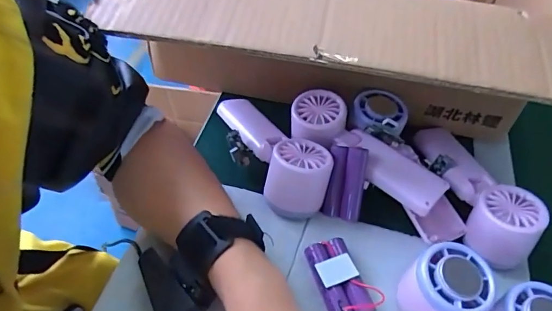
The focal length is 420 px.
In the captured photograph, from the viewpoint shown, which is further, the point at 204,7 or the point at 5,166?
the point at 204,7

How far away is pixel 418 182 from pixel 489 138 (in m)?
0.15

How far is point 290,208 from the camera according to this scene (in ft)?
1.20

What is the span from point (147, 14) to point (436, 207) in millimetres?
338

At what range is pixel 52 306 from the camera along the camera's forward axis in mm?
439

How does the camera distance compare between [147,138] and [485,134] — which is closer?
[147,138]

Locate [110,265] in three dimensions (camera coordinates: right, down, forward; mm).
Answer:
(-194, 130, 490)

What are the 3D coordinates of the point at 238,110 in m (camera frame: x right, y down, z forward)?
(-0.041, -0.049, 0.458)

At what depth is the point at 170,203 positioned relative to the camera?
32.3cm

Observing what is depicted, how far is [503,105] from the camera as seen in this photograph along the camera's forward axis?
0.42m

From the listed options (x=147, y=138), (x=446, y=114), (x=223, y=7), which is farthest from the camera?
(x=446, y=114)

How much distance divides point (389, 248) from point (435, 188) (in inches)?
2.69

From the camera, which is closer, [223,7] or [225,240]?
[225,240]

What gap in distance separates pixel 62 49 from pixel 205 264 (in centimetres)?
17.5

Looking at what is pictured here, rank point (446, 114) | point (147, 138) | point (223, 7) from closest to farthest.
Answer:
point (147, 138), point (223, 7), point (446, 114)

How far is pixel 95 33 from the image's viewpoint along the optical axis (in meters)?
0.31

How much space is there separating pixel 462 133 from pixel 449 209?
126mm

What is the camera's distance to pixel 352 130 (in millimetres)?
415

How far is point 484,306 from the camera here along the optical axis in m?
0.29

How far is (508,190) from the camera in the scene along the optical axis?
0.37 meters

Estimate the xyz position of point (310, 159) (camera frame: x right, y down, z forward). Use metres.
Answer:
(0.031, 0.003, 0.368)

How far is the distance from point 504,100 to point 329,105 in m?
0.18

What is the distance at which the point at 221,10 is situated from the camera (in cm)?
40.6
